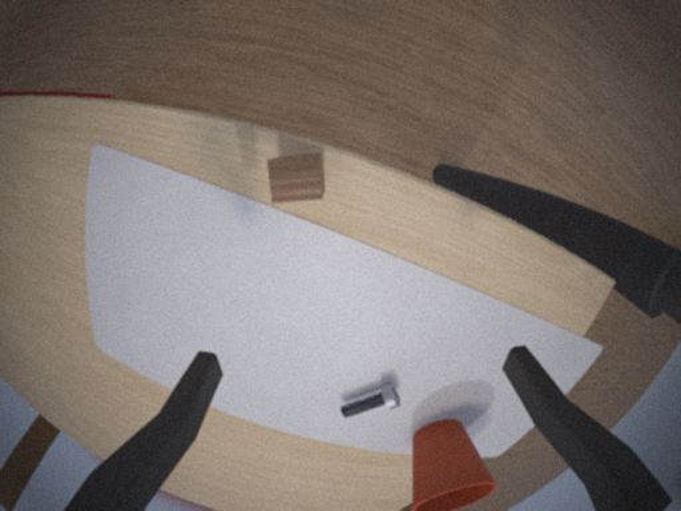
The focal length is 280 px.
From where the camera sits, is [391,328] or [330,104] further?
[330,104]

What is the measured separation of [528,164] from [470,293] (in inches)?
44.06

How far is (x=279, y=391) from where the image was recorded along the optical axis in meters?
0.223

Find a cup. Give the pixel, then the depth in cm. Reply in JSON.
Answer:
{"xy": [447, 469], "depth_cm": 18.3}

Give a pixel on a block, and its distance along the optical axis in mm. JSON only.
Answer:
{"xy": [297, 177], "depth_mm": 131}

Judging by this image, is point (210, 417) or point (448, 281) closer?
point (448, 281)

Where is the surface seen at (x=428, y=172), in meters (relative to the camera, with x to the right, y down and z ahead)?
(0.330, -0.310, 0.993)

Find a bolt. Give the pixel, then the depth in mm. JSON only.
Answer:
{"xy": [374, 401], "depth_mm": 207}

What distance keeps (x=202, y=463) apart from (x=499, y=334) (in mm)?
420

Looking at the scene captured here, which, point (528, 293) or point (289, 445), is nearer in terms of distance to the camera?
point (528, 293)

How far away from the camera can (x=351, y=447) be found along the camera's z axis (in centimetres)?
26.2

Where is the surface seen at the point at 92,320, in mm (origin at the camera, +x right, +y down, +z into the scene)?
(-248, 65, 202)

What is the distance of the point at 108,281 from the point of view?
0.184m

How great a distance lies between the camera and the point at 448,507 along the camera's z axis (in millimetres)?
193

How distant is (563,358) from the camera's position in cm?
21.7

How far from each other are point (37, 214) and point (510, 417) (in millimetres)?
549

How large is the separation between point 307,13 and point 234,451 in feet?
4.005

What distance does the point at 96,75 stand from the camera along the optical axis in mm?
780

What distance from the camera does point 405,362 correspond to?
0.209 meters

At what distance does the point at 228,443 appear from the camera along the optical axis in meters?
0.268
